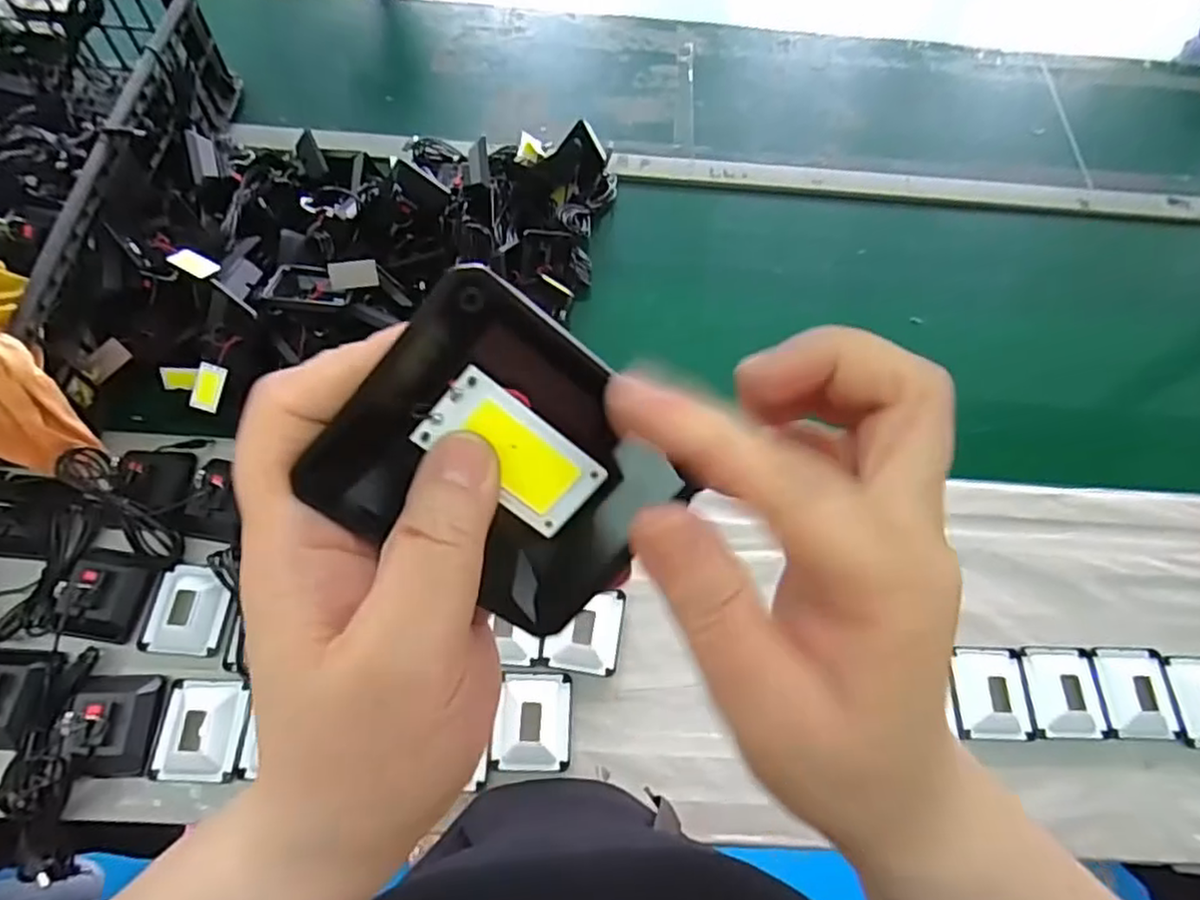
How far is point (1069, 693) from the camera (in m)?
0.61
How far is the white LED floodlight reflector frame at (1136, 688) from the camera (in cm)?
61.9
